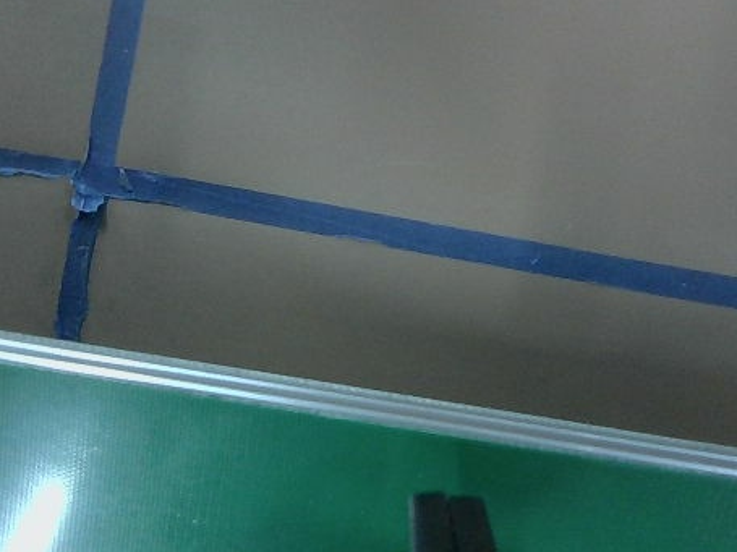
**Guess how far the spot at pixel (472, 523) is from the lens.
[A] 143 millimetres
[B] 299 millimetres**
[A] 143 millimetres

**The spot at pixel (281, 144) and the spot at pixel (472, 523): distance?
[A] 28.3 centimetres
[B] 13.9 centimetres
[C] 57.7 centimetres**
[B] 13.9 centimetres

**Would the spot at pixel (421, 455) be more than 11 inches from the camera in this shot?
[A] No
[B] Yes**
[A] No

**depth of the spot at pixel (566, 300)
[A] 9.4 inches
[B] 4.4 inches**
[A] 9.4 inches

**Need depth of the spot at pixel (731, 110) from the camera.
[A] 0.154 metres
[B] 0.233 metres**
[B] 0.233 metres

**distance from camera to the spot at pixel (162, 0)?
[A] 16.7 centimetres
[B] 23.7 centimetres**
[B] 23.7 centimetres

